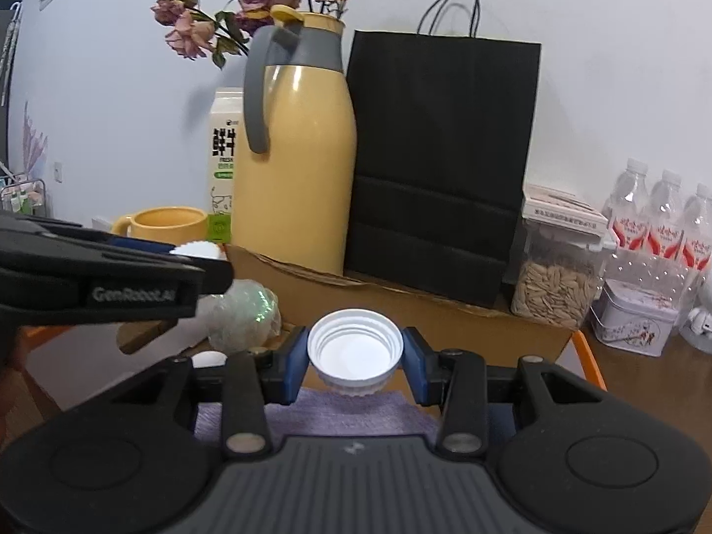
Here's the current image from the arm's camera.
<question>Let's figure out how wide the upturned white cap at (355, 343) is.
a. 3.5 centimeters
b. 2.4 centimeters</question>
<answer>a.</answer>
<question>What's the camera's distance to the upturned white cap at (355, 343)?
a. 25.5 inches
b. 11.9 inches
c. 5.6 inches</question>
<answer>c.</answer>
